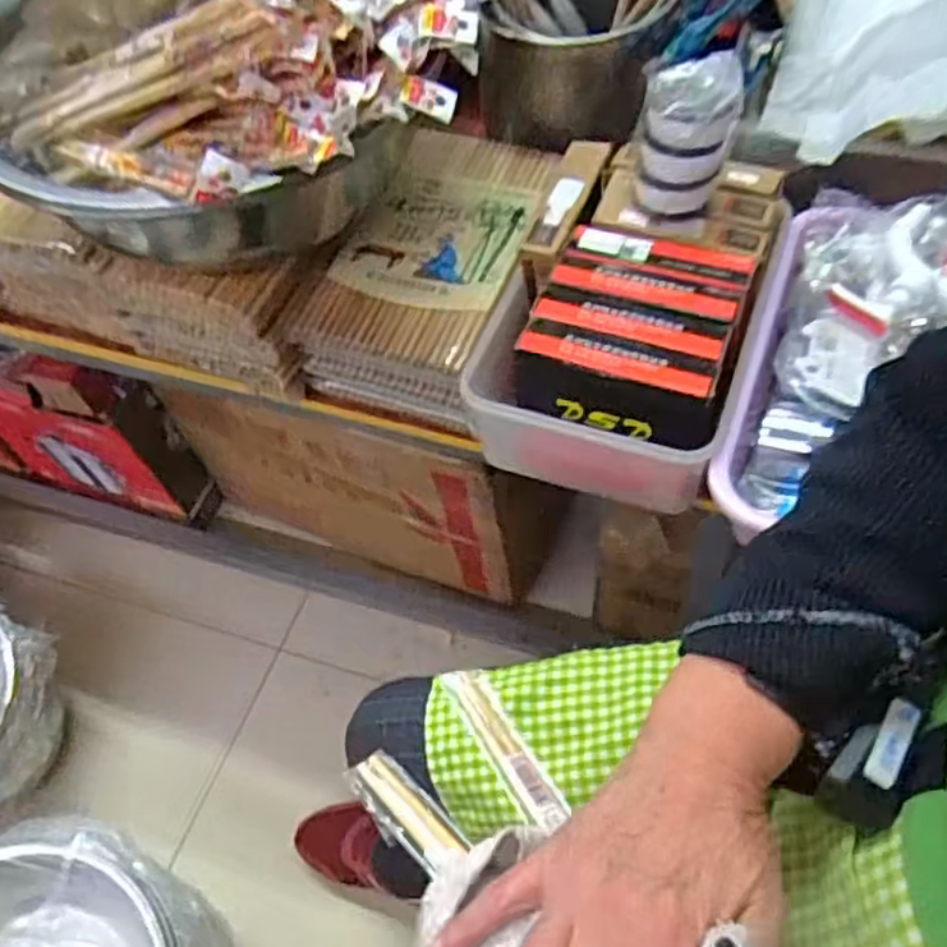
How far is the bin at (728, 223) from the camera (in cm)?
60.3
